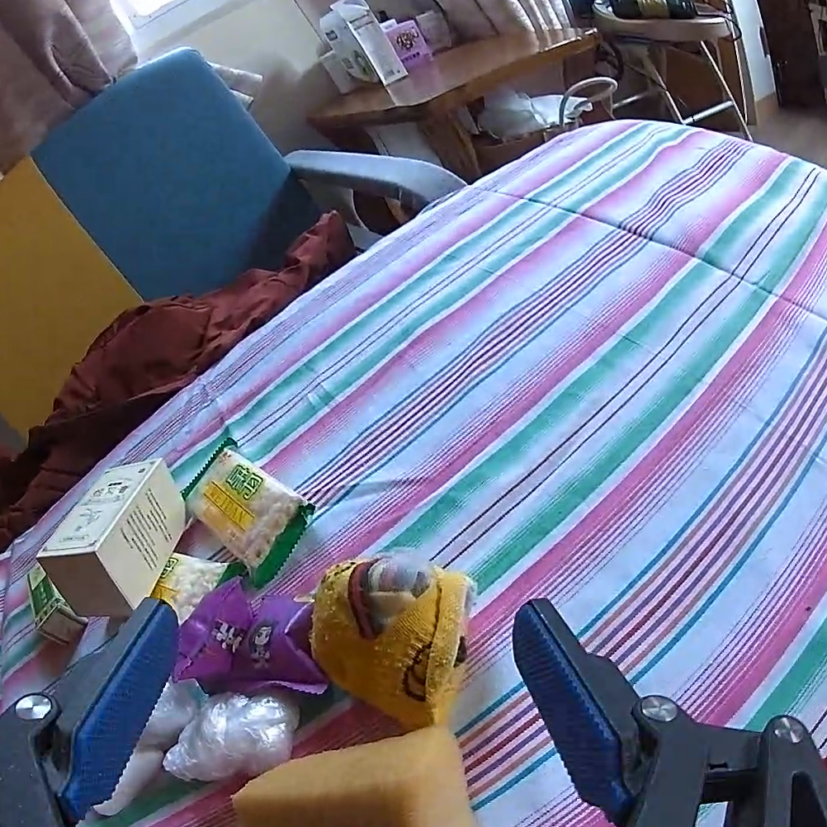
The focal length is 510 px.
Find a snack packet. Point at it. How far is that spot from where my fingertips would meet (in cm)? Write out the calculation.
Where the fingertips would meet: at (348, 603), depth ≈ 12.9 cm
Snack packet: at (252, 513), depth ≈ 29.2 cm
Ahead = object depth − fingertip depth = 29.2 − 12.9 = 16.3 cm
Right of the fingertips ≈ -5.4 cm
Down from the fingertips ≈ -0.7 cm
Straight-line distance = √(ahead² + right² + down²) = √(16.3² + (-5.4)² + (-0.7)²) = 17.2 cm
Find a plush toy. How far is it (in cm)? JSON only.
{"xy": [389, 617], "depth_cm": 18.2}
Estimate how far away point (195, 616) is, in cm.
22.3
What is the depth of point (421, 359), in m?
0.330
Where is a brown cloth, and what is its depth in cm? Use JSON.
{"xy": [160, 346], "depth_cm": 54.6}
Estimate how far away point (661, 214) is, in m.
0.299
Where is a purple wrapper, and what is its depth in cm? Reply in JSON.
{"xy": [243, 648], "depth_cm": 22.1}
